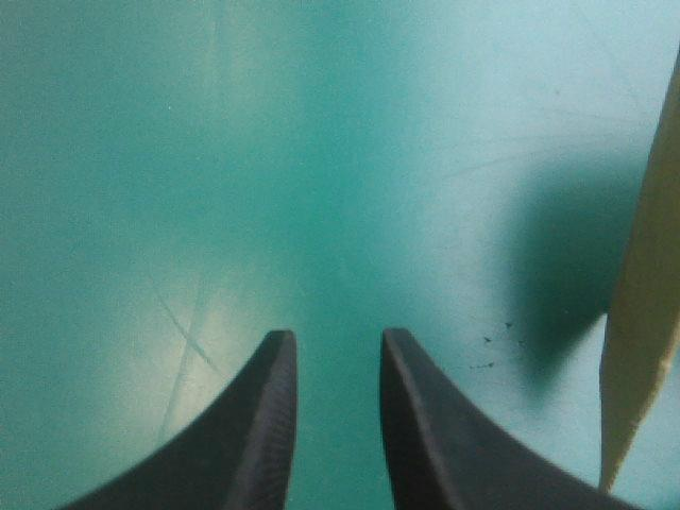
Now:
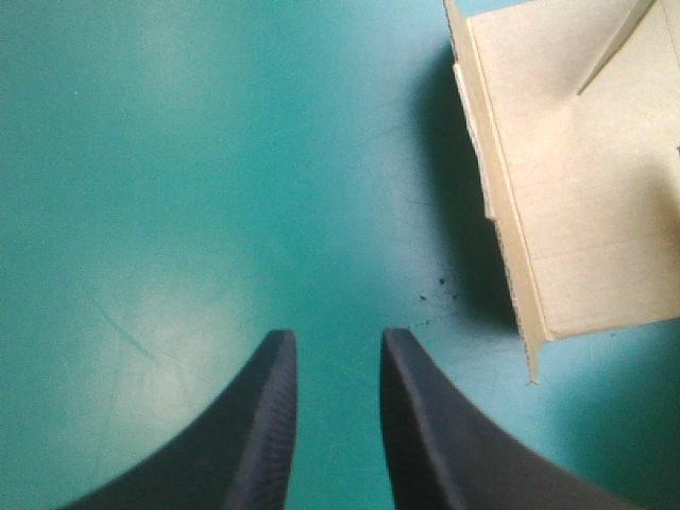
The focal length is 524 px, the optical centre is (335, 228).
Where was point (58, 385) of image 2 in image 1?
[123, 381]
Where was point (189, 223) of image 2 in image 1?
[262, 240]
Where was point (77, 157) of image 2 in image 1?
[164, 167]
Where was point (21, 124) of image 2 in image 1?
[117, 131]
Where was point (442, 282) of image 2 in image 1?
[509, 326]
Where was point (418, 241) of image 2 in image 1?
[486, 281]
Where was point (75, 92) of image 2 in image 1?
[170, 106]
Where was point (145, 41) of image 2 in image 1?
[239, 63]
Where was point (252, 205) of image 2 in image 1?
[324, 228]
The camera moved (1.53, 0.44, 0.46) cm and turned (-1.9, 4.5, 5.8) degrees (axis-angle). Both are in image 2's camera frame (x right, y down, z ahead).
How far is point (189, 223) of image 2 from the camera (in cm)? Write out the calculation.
In image 1: (262, 240)
Lens distortion: small
Without the rotation = (262, 240) rotated by (1.9, -4.5, -5.8) degrees = (220, 232)
Disparity in x = 220 - 189 = 31 px
Pixels from centre = 220 - 335 = -115 px
Depth = (focal length × move right - pixels from centre × move ahead) / disparity = (524 × 1.53 - (-115) × 0.46) / 31 = (801.72 - (-52.9)) / 31 = 854.62 / 31 = 27.6 cm
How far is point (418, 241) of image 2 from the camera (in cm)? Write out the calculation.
In image 1: (486, 281)
Lens distortion: small
Without the rotation = (486, 281) rotated by (1.9, -4.5, -5.8) degrees = (446, 250)
Disparity in x = 446 - 418 = 28 px
Pixels from centre = 446 - 335 = 111 px
Depth = (focal length × move right - pixels from centre × move ahead) / disparity = (524 × 1.53 - 111 × 0.46) / 28 = (801.72 - 51.06) / 28 = 750.66 / 28 = 26.8 cm
